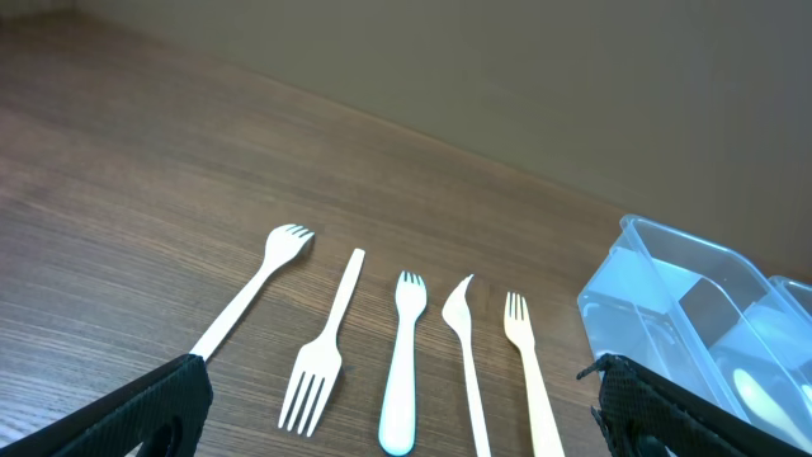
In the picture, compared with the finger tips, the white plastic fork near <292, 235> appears higher.
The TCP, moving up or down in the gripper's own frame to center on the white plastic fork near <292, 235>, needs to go 81 millimetres down.
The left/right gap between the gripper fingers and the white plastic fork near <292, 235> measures 94 millimetres left.
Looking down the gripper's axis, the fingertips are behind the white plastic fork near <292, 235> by 230 millimetres.
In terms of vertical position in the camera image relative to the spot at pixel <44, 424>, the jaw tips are further up.
